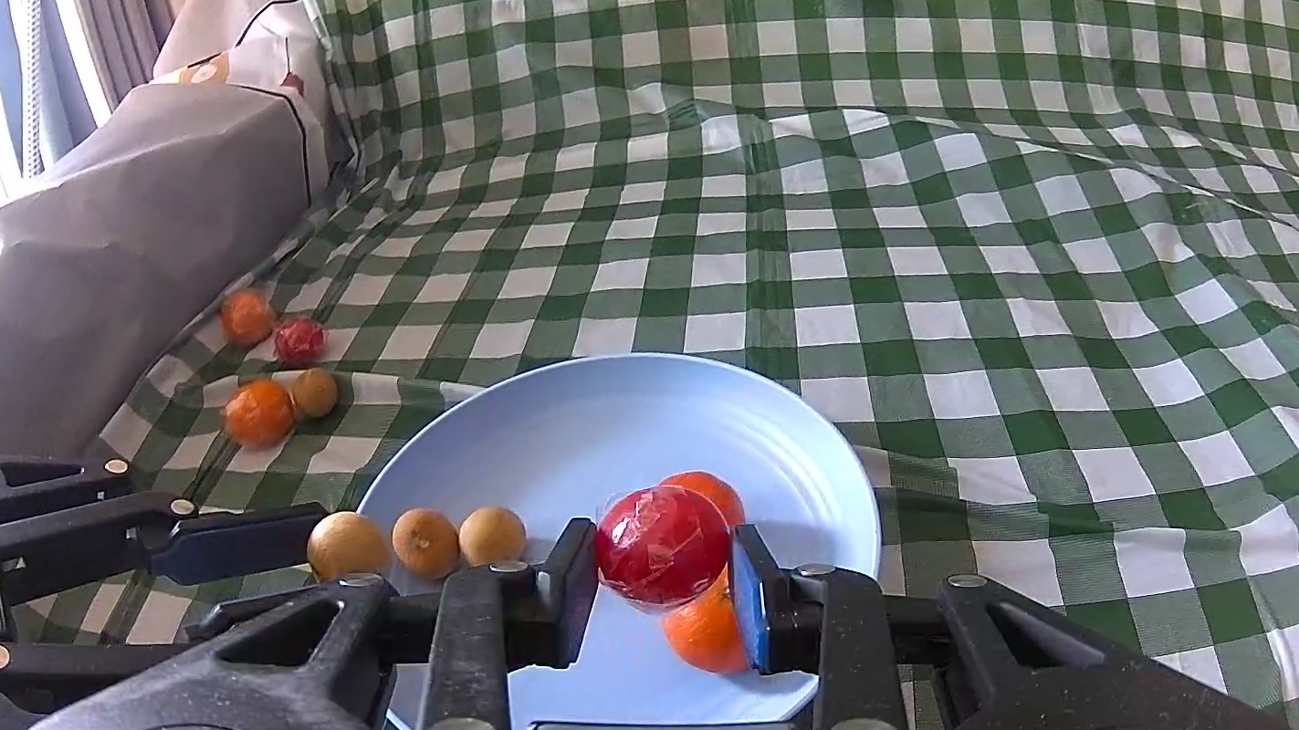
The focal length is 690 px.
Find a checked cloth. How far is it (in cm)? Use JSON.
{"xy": [982, 109], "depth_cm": 50.8}
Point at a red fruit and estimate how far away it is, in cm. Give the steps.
Position in the image: (663, 541)
Opposite edges: (624, 596), (699, 495)
Size in the image = sqrt((699 - 624)**2 + (596 - 495)**2) = 126 px
True size ~ 2.5 cm
Distance from the camera = focal length * true size / size in the image = 690 * 2.5 / 126 = 13.7 cm
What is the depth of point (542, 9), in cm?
55.0
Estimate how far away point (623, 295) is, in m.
0.40
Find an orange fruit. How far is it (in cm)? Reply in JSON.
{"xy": [257, 413], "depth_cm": 31.3}
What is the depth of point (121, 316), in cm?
33.7
